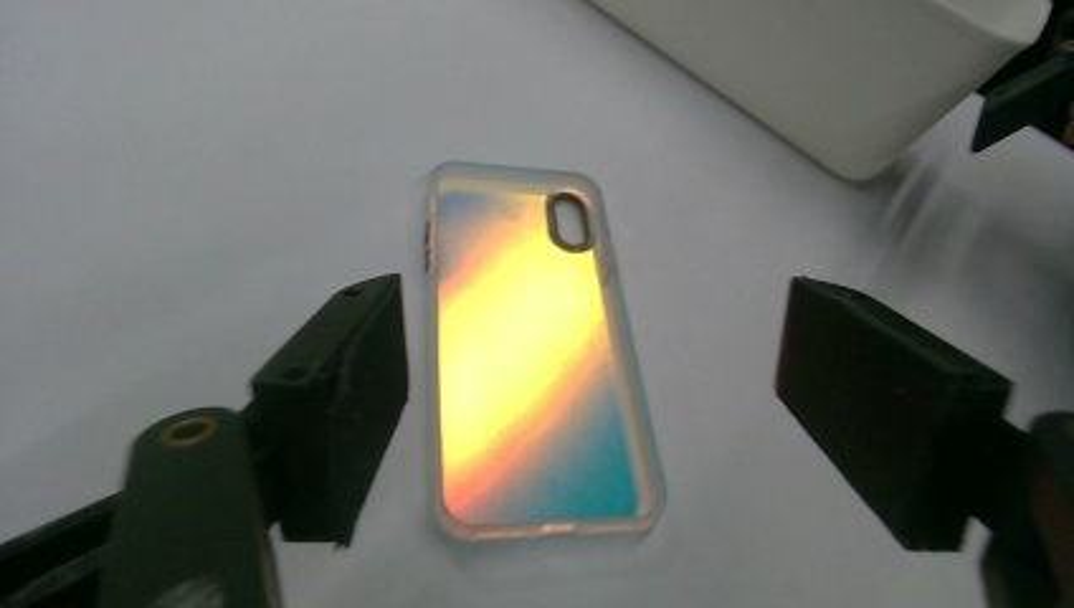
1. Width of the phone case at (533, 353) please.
3.0 inches
